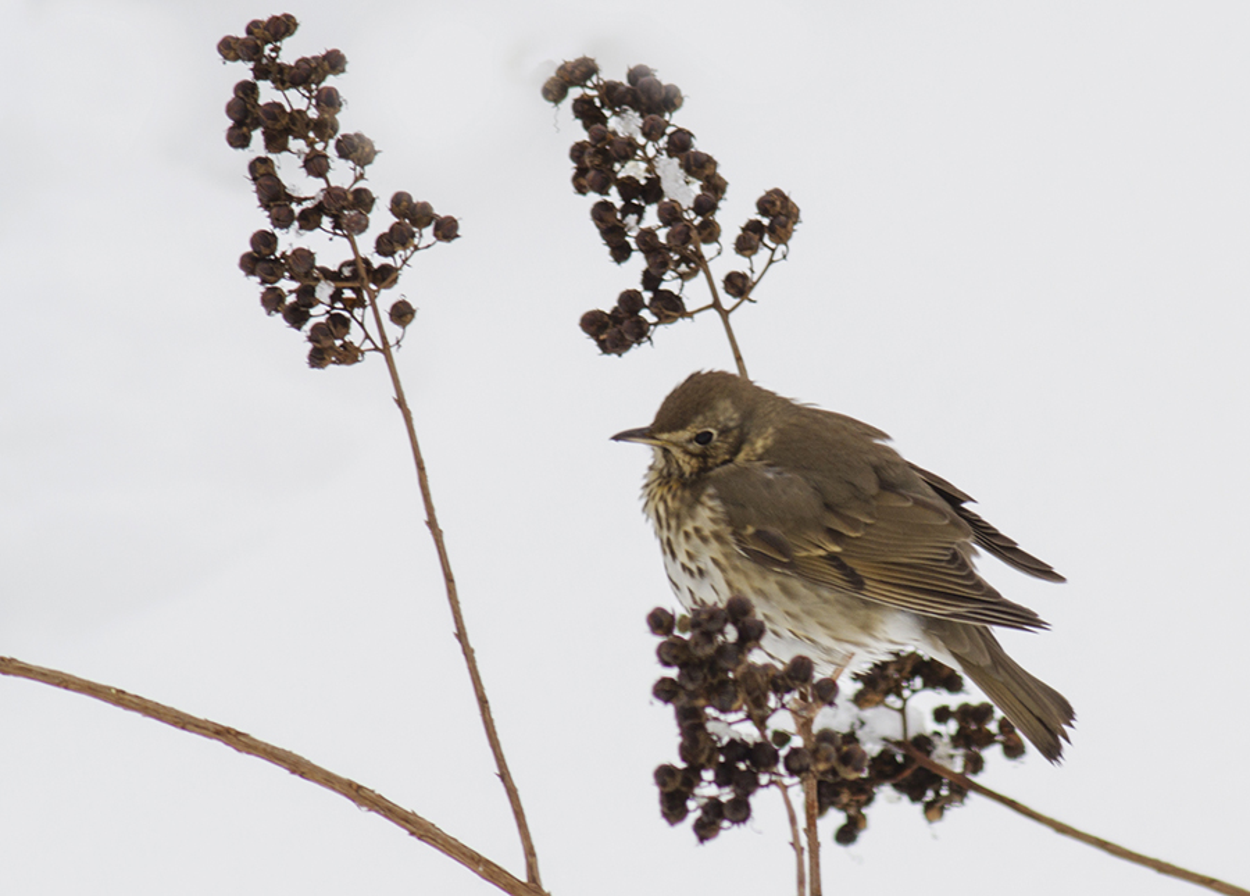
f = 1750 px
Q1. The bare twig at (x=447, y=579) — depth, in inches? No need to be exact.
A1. 21 in

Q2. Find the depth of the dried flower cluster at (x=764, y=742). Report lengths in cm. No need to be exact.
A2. 49 cm

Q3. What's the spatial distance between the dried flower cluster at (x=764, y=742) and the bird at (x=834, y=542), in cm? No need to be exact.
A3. 18 cm

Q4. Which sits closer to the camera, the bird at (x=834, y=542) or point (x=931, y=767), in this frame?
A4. point (x=931, y=767)

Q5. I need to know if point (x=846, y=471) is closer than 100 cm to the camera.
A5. yep

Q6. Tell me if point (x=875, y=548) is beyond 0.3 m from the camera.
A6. yep

